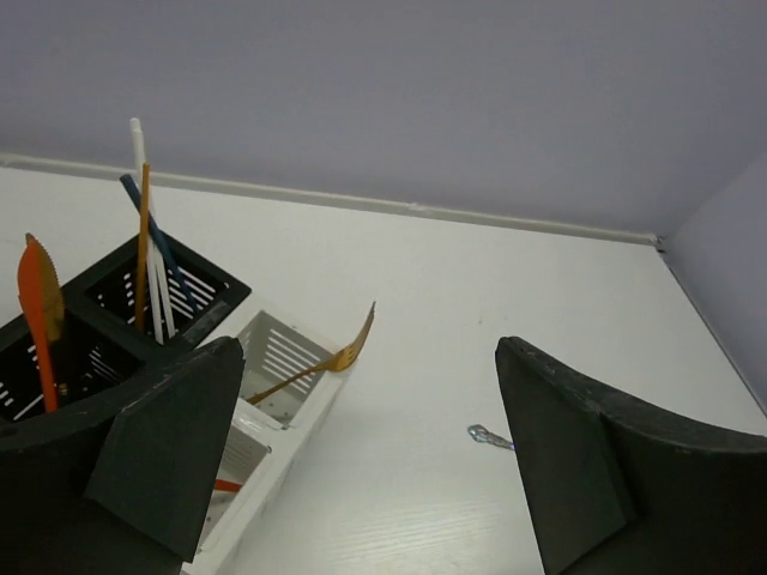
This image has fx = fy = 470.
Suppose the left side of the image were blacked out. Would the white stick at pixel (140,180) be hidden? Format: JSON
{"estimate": "yes"}
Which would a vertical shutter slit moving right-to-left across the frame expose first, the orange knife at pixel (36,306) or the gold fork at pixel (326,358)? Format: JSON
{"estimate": "the gold fork"}
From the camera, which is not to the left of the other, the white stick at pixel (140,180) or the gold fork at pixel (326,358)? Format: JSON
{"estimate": "the gold fork"}
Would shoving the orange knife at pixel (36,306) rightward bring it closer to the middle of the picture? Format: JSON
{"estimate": "yes"}
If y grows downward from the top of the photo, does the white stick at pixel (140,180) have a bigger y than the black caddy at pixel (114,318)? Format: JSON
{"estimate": "no"}
